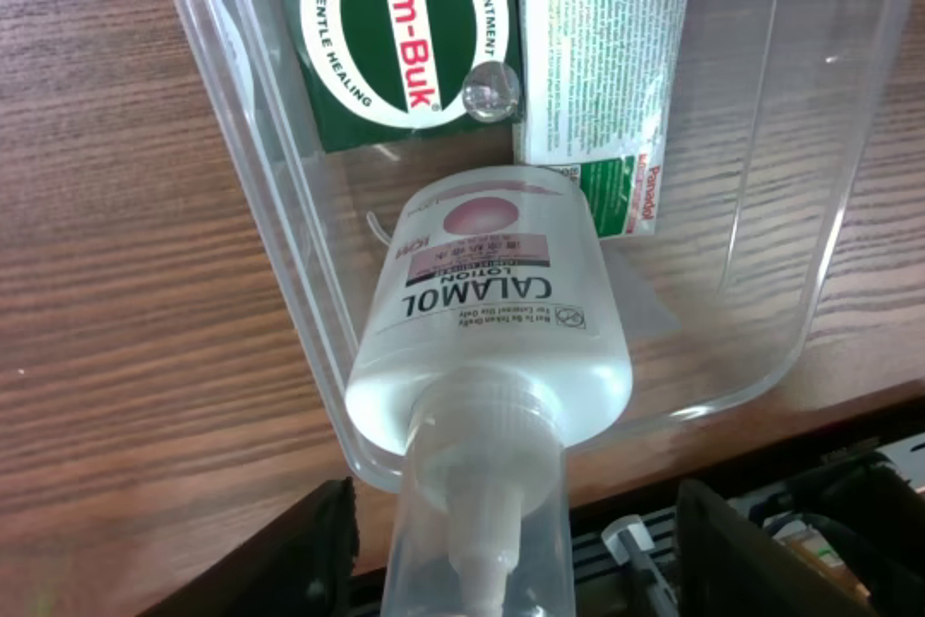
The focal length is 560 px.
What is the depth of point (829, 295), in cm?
30.2
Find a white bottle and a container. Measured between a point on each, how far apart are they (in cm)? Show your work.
White bottle: at (492, 374), depth ≈ 10.9 cm
Container: at (781, 59), depth ≈ 21.9 cm
Gap in the image plane ≈ 15.7 cm
Depth gap = 21.9 - 10.9 = 11.0 cm
Total distance = √(gap in the image plane² + depth gap²) = √(15.7² + 11.0²) = 19.2 cm
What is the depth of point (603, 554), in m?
0.34
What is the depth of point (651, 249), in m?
0.25
